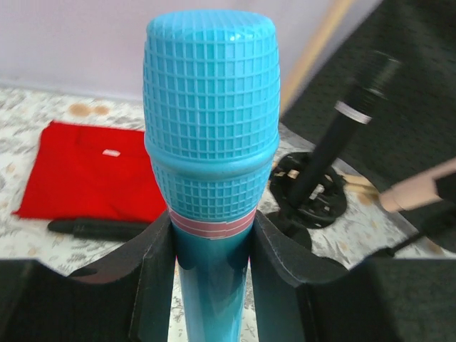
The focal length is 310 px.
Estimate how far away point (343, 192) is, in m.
0.38
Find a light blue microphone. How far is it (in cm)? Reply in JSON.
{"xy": [210, 69], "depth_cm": 7.5}
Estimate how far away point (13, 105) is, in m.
0.56
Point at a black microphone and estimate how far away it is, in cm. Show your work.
Location: (355, 107)
Endpoints: (290, 204), (390, 56)
Span in pixels = sqrt((390 - 290)^2 + (204 - 56)^2) = 179 px
Real span: about 19.7 cm
Distance = focal length * real span / span in pixels = 310 * 19.7 / 179 = 34.1 cm
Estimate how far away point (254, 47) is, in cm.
7.6
